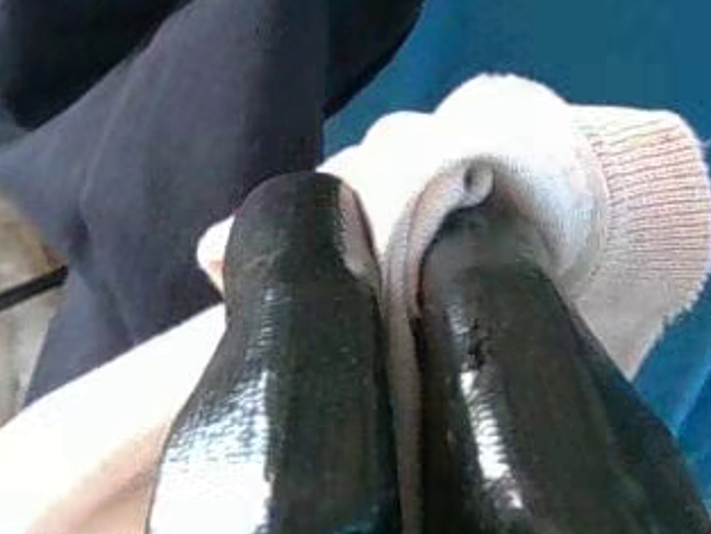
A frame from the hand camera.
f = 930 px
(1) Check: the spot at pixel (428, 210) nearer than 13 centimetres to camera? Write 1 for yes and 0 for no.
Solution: 1
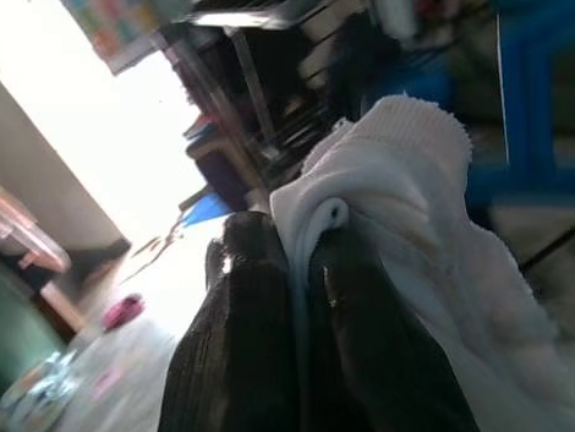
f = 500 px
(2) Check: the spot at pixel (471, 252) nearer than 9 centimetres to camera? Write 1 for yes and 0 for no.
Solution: 0
